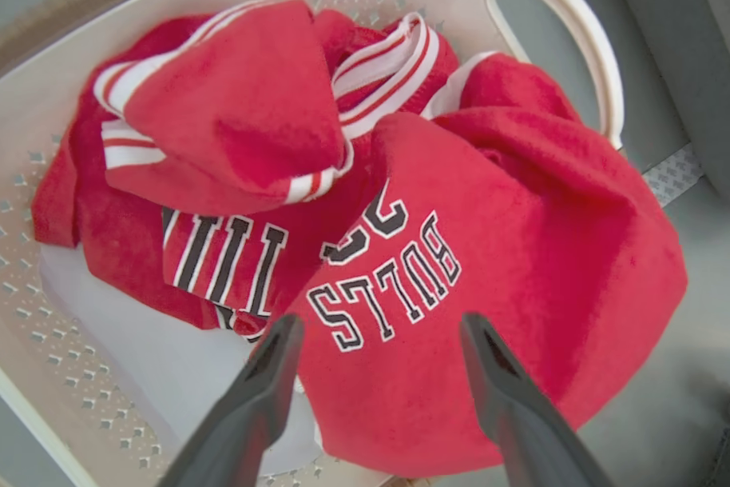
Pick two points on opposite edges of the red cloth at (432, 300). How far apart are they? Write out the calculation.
Actual span ≈ 15.0 cm
Endpoints: (302, 380), (639, 176)
Span in pixels = √((639 − 302)² + (380 − 176)²) = 394 px
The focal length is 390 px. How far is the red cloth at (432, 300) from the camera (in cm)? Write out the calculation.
Distance = focal length × actual span ÷ span in pixels = 390 × 15.0 ÷ 394 = 14.8 cm
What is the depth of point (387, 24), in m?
0.231
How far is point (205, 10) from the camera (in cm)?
17.0
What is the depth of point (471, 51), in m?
0.223
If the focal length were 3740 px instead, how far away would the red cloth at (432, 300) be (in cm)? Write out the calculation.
Distance = focal length × actual span ÷ span in pixels = 3740 × 15.0 ÷ 394 = 142.4 cm
